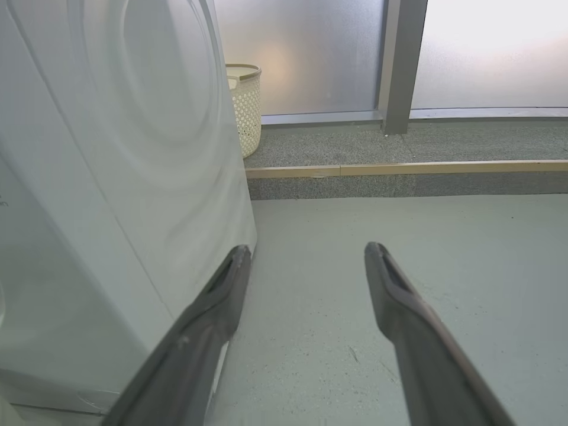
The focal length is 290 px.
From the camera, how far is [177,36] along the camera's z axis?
38.2 centimetres

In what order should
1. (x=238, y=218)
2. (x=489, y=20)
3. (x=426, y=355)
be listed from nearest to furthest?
(x=426, y=355)
(x=238, y=218)
(x=489, y=20)

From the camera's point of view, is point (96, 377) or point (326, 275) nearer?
point (96, 377)

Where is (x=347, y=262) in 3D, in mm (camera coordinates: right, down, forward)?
(171, 132, 769)

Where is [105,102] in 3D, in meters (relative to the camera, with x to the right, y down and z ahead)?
(-0.161, -0.100, 0.268)

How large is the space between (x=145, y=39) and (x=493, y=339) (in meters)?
0.774

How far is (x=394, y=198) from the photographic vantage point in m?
1.012

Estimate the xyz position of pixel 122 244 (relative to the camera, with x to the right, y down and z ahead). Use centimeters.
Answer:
(-15.9, 3.0, 29.6)

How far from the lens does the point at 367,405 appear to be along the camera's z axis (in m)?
0.482

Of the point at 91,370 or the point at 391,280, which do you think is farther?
the point at 91,370

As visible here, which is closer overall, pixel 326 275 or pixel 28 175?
pixel 28 175

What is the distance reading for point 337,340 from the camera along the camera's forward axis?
1.928ft

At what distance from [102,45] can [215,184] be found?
0.290 meters

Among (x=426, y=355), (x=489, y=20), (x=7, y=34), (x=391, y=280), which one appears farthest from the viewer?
(x=489, y=20)

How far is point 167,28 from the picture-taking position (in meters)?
0.357

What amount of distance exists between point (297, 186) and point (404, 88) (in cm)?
49.3

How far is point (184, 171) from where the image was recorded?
41.8cm

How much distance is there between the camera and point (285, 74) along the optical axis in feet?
3.511

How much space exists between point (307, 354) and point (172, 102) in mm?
500

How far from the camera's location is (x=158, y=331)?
1.175ft

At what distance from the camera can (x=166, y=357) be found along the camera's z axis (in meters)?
0.068

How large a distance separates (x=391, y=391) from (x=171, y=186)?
499mm

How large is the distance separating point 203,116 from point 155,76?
0.433ft
